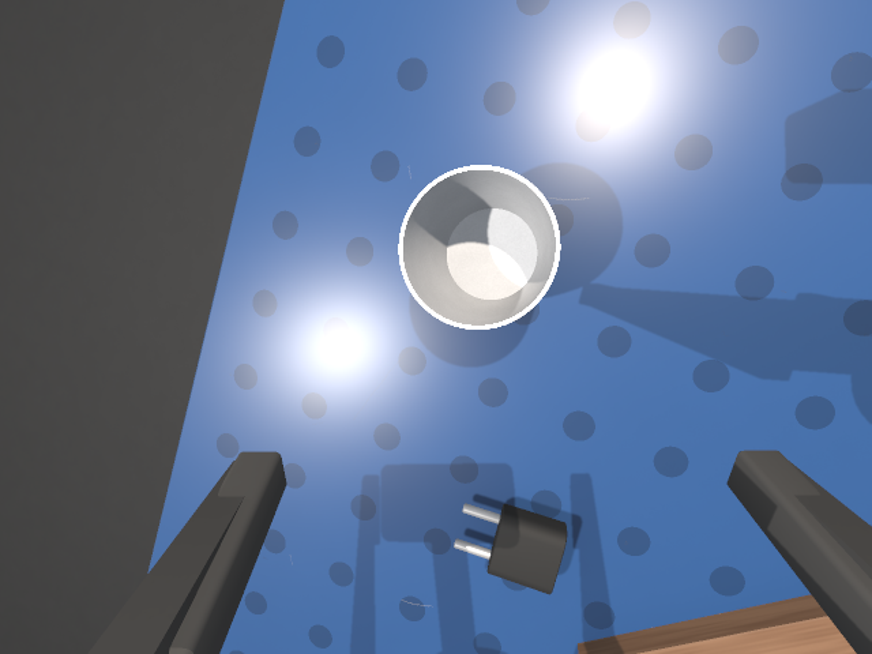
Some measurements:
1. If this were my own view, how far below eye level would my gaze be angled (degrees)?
76 degrees
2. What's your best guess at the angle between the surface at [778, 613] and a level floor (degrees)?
90 degrees
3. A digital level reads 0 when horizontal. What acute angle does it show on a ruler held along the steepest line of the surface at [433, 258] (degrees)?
80 degrees
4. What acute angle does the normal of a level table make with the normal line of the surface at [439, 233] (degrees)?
80 degrees
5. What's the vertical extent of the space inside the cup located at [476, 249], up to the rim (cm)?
5.1 centimetres
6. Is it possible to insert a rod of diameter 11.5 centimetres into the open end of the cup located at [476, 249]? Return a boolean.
false
